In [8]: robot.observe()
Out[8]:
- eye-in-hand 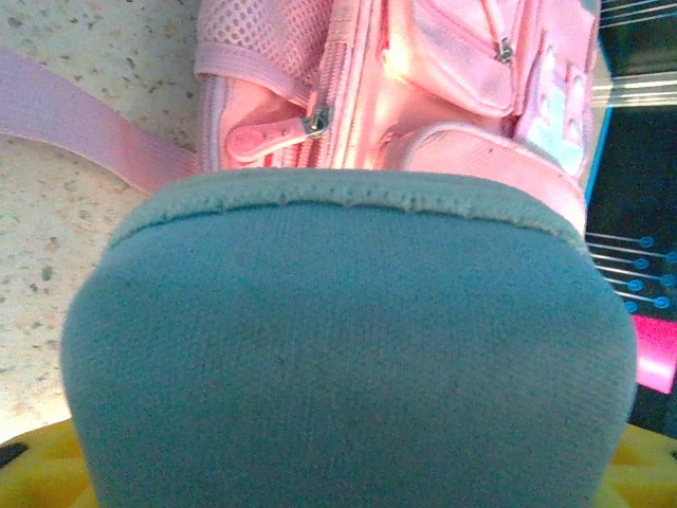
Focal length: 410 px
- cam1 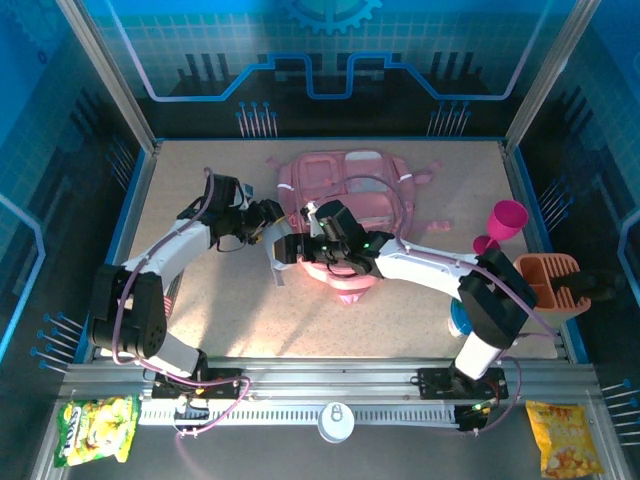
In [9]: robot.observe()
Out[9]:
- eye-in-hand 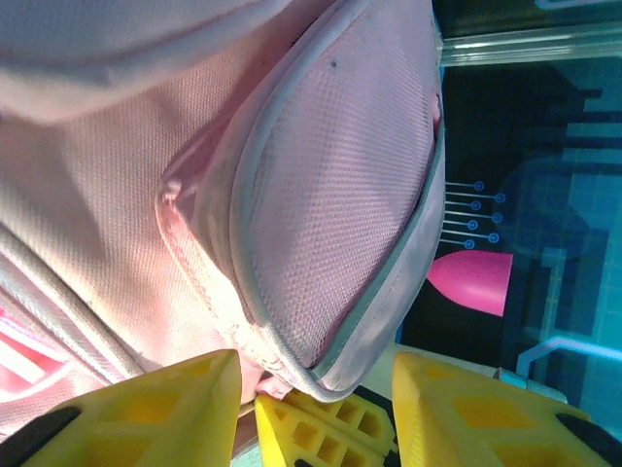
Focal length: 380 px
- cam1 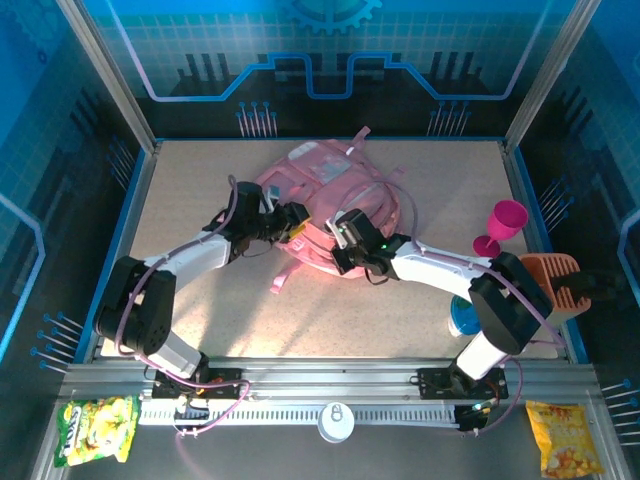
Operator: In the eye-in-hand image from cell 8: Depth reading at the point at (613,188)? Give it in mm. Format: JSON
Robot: {"answer_mm": 715}
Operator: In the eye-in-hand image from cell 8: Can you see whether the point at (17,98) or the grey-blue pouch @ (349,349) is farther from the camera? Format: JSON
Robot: {"answer": "point at (17,98)"}
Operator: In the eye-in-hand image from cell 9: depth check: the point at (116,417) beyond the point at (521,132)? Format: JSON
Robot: {"answer": false}
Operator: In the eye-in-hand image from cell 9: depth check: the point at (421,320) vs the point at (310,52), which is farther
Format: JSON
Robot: {"answer": "point at (421,320)"}
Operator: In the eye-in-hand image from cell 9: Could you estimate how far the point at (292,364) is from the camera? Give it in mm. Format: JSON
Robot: {"answer_mm": 118}
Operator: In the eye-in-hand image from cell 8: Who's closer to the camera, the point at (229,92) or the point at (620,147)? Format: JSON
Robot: {"answer": "point at (229,92)"}
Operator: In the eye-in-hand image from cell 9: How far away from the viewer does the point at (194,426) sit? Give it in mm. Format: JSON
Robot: {"answer_mm": 61}
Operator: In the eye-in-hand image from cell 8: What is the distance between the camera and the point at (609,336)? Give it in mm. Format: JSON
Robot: {"answer_mm": 49}
